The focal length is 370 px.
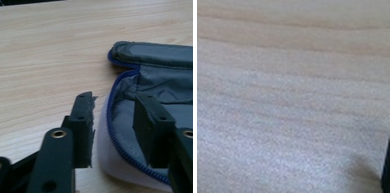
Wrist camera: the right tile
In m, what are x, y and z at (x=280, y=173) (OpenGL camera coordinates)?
(-0.004, -0.022, -0.104)

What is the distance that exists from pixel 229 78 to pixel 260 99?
0.012 metres

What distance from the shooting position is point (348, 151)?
11.2 centimetres

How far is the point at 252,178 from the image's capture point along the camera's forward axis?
10.2 centimetres

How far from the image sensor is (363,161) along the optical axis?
4.39 inches

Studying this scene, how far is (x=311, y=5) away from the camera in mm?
139

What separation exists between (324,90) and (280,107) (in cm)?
1.6

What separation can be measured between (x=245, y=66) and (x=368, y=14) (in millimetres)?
51

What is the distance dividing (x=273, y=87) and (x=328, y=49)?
0.080 feet

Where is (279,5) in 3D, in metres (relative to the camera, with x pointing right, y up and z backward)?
(-0.006, 0.033, -0.137)

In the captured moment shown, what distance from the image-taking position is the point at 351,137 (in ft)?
0.377

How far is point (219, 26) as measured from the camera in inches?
5.00

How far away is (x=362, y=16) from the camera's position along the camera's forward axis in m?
0.141

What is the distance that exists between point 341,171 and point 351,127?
0.049 feet

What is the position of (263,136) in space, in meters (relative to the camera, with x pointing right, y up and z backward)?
(-0.009, -0.012, -0.109)

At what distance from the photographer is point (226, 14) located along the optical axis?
0.428 ft

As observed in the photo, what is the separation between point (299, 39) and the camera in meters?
0.130
